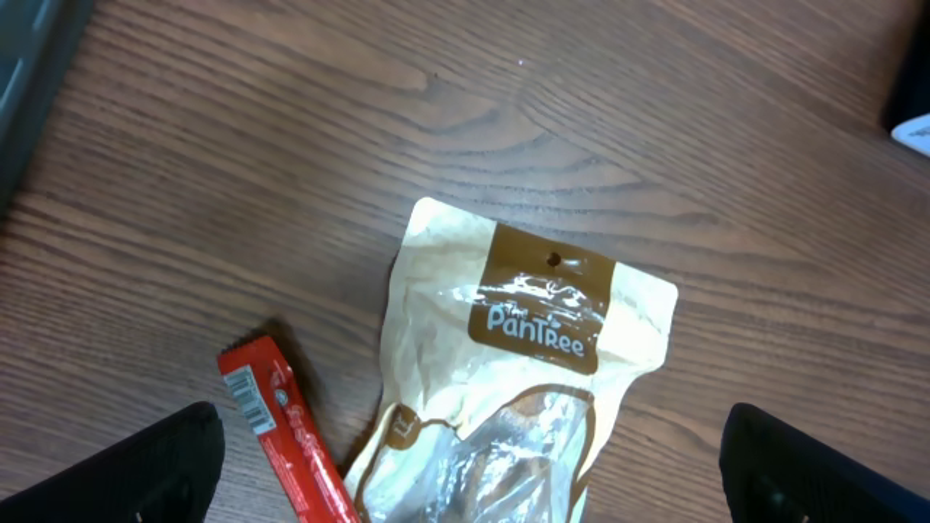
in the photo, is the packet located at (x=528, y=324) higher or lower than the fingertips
Higher
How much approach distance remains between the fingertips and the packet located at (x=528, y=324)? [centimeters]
12.6 centimeters
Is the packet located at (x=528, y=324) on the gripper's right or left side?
Right
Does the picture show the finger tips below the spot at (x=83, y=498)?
No
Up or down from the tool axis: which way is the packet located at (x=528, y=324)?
Down
